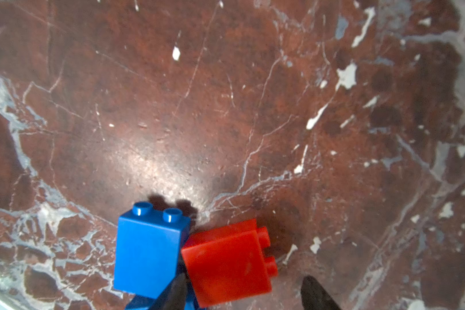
Which is the shorter reach from the fingertips, the marble or the blue brick at (153, 232)?
A. the marble B. the blue brick
B. the blue brick

